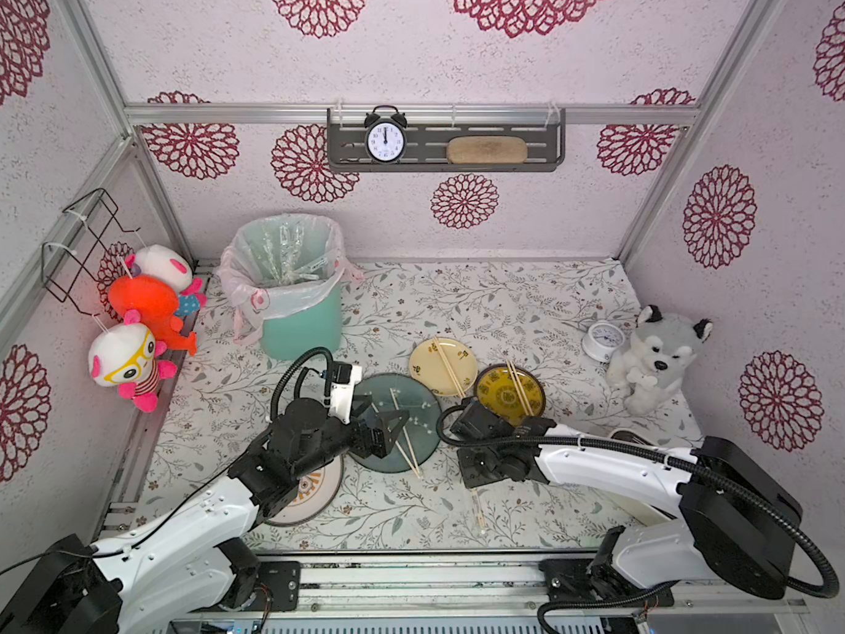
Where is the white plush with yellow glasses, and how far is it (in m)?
(125, 355), 0.817 m
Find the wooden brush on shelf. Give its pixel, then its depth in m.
(460, 150), 0.925 m
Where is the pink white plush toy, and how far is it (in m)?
(152, 259), 0.956 m
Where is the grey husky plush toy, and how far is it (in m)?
(659, 351), 0.849 m
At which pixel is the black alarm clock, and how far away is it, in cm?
(386, 126), 91.1 cm
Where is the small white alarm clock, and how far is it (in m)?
(601, 340), 1.029 m
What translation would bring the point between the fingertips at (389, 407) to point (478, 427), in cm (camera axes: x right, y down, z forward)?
13.2, 0.6, -10.6
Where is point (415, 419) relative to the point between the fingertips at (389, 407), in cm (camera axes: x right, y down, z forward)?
5.5, 6.0, 15.5
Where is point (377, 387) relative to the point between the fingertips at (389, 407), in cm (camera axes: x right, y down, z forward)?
-2.4, 0.1, 19.7
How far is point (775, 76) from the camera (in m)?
0.785
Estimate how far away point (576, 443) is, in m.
0.558
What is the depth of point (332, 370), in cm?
69.4
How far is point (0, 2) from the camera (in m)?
0.665
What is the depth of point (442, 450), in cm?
90.1
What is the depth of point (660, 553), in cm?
55.9
